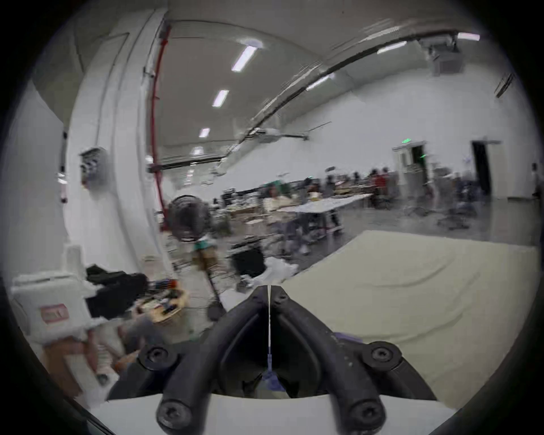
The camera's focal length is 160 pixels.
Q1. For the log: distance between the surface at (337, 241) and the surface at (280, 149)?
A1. 7.7 m

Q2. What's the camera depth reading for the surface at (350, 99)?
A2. 5.9 m

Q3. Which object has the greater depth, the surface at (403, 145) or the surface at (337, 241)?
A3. The surface at (403, 145)

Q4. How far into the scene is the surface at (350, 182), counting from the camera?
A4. 6.4 m

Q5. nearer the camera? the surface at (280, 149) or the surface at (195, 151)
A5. The surface at (195, 151)

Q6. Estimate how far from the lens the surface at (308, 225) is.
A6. 2.7 m

